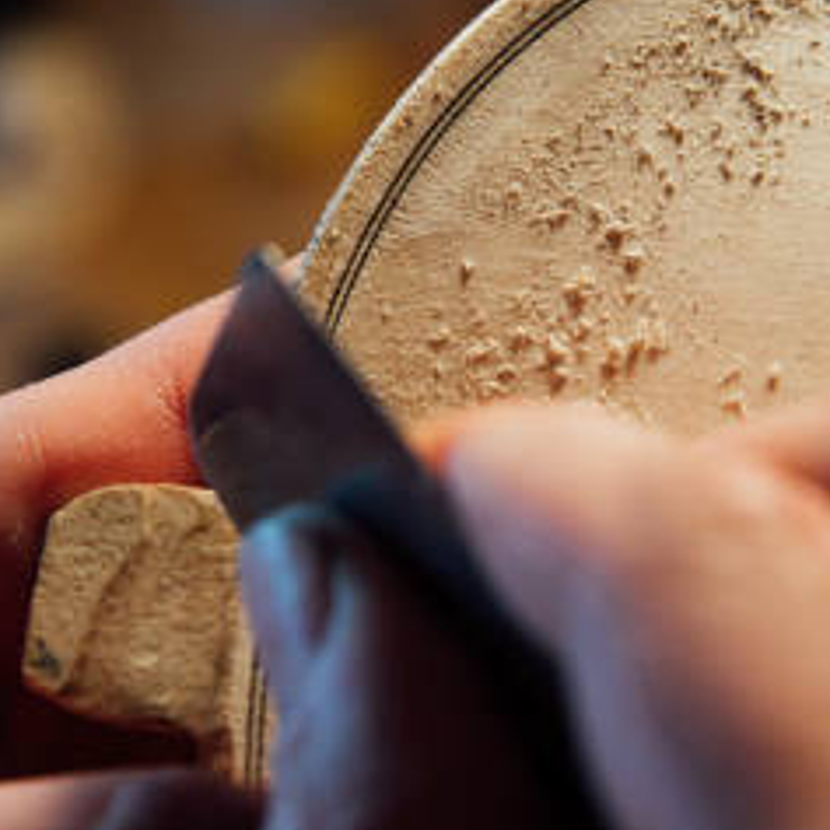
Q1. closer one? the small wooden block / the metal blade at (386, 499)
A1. Looks like the metal blade.

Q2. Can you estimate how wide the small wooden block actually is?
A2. The small wooden block: about 0.9 inches.

